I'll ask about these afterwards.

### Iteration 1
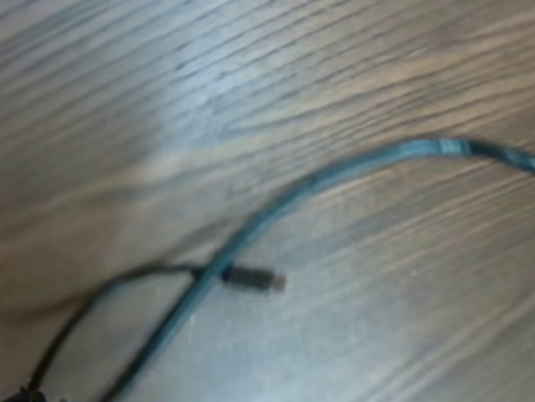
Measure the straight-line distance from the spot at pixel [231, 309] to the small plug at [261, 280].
0.8 inches.
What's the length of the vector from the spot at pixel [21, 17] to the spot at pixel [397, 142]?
7.5 inches.
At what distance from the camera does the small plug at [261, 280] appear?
11.6 inches.

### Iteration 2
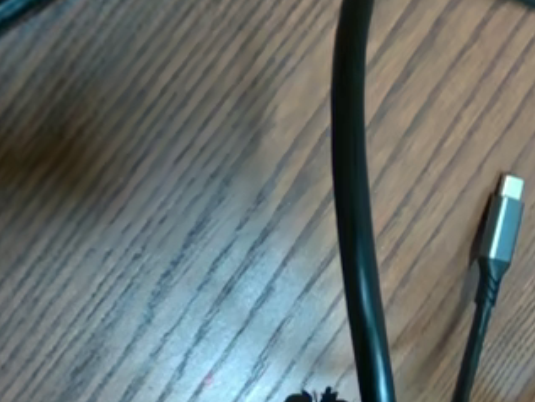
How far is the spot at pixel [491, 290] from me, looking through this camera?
7.0 inches.
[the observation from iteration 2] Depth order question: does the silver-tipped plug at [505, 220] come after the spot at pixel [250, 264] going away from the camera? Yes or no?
Yes.
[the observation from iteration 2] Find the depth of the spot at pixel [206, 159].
5.3 inches.
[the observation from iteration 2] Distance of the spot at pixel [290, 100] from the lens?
5.5 inches.
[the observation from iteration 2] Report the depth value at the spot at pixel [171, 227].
5.4 inches.
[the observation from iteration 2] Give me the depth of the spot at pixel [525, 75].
6.5 inches.
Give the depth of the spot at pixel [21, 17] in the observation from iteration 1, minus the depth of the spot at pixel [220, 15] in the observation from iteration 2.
5.0 inches.
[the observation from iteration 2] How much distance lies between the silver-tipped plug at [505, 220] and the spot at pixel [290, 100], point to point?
3.3 inches.
